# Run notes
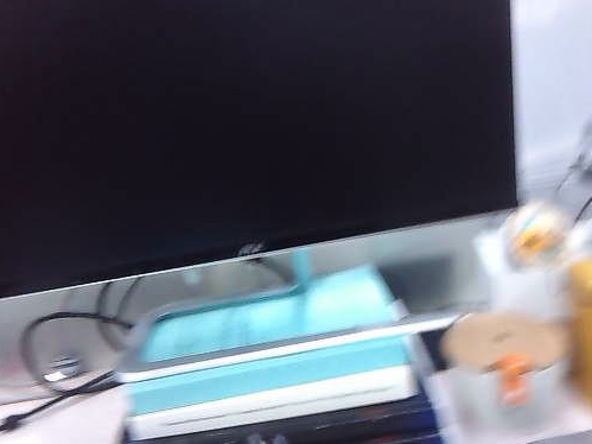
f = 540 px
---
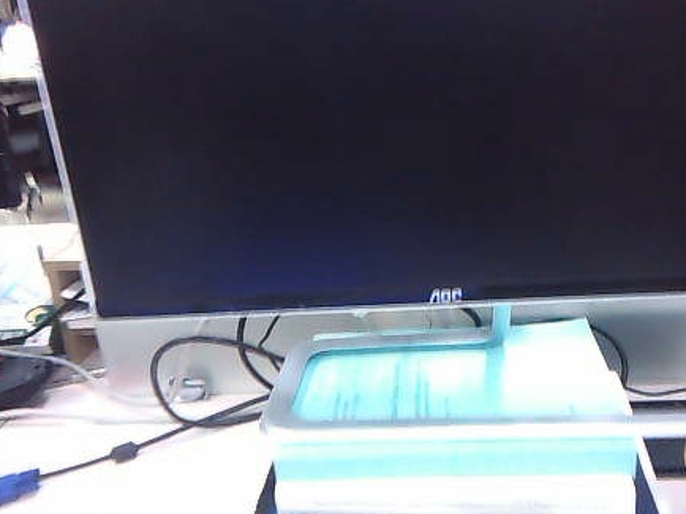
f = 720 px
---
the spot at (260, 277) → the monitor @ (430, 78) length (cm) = 19.2
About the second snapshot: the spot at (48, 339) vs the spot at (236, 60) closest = spot at (236, 60)
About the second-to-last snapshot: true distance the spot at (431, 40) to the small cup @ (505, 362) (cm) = 28.1
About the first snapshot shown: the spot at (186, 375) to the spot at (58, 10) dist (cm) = 32.0
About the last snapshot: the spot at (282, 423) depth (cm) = 54.4
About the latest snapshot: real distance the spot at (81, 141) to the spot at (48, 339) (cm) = 41.0
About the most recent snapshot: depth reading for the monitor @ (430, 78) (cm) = 46.4
